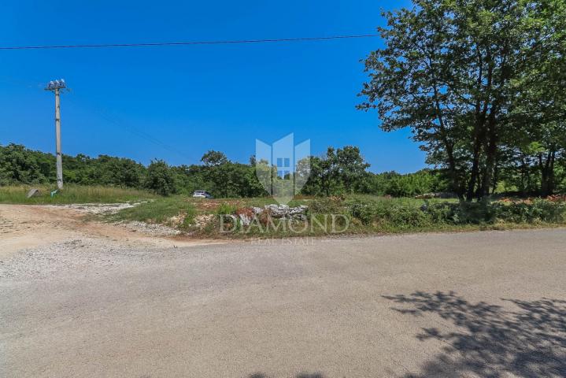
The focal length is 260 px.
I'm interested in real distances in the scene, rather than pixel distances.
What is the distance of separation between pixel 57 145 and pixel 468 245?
24446mm

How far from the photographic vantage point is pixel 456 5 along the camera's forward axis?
8117mm

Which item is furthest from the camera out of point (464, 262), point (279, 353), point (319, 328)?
point (464, 262)

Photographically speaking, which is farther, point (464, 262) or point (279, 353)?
point (464, 262)

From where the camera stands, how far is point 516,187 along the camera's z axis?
21422 millimetres

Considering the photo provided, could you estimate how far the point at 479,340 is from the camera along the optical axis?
2355 mm

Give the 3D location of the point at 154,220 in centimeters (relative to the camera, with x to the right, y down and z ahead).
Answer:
(-418, 101, 835)

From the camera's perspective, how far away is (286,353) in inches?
85.0

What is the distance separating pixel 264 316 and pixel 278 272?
1.38m

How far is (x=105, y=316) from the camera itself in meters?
2.77

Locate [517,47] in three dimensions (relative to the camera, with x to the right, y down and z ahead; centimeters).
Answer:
(734, -442, 803)

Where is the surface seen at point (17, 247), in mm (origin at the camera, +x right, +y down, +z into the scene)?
(-5544, 1226, 5363)

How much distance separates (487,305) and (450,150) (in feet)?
28.3

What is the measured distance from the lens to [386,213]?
774 centimetres

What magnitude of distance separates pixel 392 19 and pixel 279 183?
9.34 metres

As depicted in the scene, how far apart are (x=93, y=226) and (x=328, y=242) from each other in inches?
289

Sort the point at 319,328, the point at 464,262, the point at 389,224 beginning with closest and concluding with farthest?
the point at 319,328 < the point at 464,262 < the point at 389,224

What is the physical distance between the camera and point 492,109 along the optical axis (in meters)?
8.84

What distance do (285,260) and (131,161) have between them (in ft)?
151

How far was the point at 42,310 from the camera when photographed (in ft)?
9.47

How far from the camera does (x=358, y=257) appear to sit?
489 cm

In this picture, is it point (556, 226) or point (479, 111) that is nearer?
point (556, 226)

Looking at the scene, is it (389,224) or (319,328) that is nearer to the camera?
(319,328)
